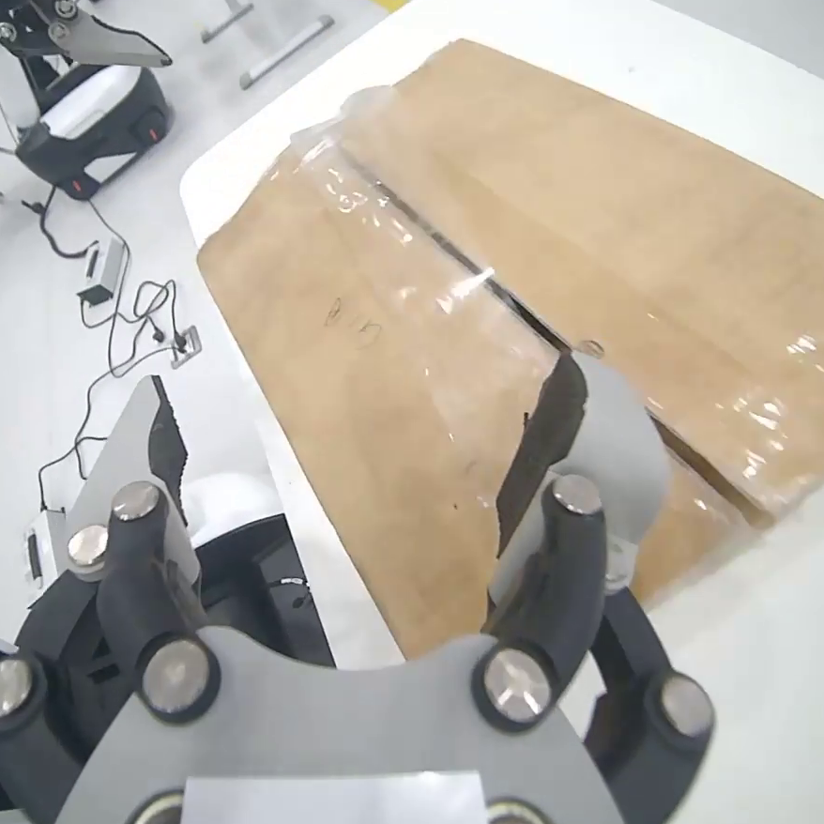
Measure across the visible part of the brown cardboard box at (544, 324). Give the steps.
True size ≈ 24.0 cm
Edges: (309, 478), (773, 175)
Size in pixels = √((773 - 309)² + (478 - 175)²) = 554 px
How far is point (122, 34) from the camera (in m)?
0.22
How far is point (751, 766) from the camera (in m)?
0.21
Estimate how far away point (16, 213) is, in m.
2.37
